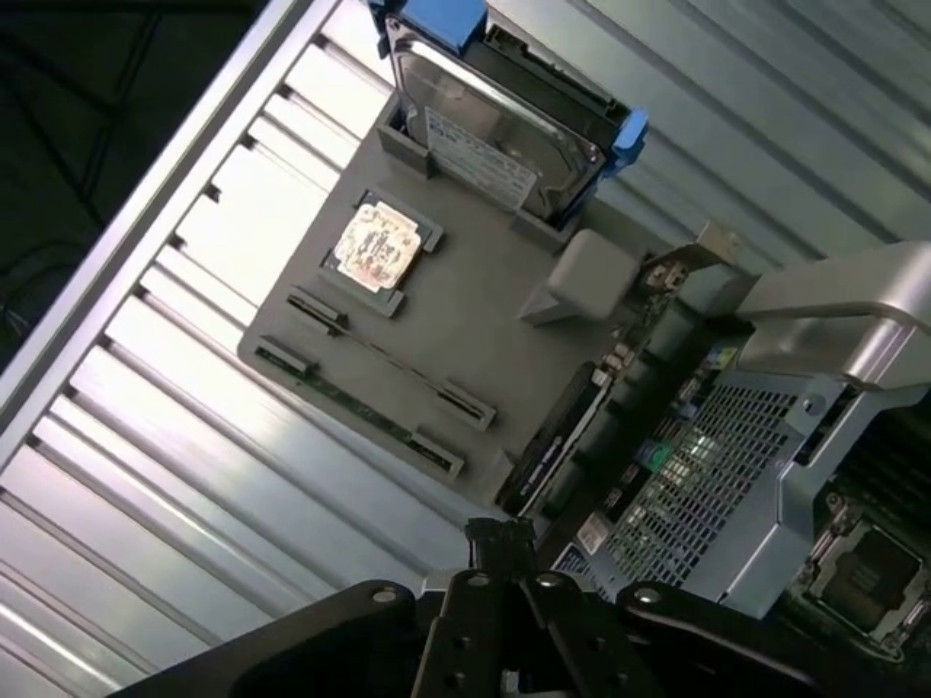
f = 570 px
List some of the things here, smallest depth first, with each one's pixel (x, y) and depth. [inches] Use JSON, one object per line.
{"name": "hard drive", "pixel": [490, 115], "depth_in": 9.2}
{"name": "computer processor chip", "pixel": [378, 245], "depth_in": 13.6}

